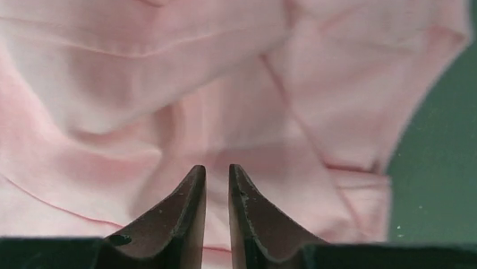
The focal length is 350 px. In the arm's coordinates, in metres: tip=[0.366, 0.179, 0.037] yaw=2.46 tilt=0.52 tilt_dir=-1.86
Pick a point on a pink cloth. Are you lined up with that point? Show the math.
Pink cloth: at (272, 39)
Spot straight below the gripper: (221, 161)
Error right in the image: about 0.019 m
Error up in the image: about 0.055 m
Image right, in the arm's axes = (cos(yaw), sin(yaw)) = (cos(2.46), sin(2.46)) = (-0.777, 0.630)
Image up, in the arm's axes = (-sin(yaw), cos(yaw)) = (-0.630, -0.777)
Move = error right * image right + error up * image up = 0.019 * (-0.777, 0.630) + 0.055 * (-0.630, -0.777) = (-0.049, -0.031) m
New position = tip + move = (0.366, 0.179) + (-0.049, -0.031) = (0.317, 0.148) m
Distance to move = sqrt((-0.049)^2 + (-0.031)^2) = 0.058 m
Lined up (within 0.02 m)? 0.058 >= 0.02, so no
